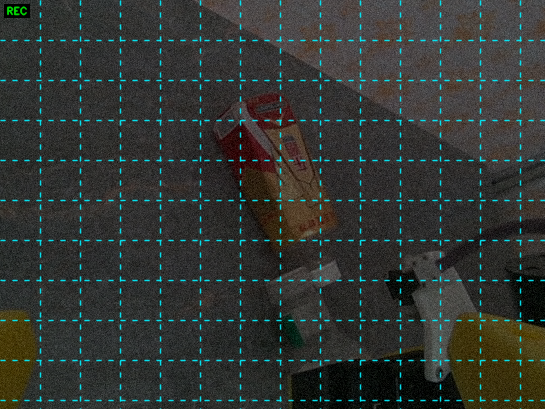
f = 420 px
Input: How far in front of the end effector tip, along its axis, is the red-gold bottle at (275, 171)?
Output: Approximately 262 mm.
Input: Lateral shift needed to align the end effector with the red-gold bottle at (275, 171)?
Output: Around 29 mm to the right.
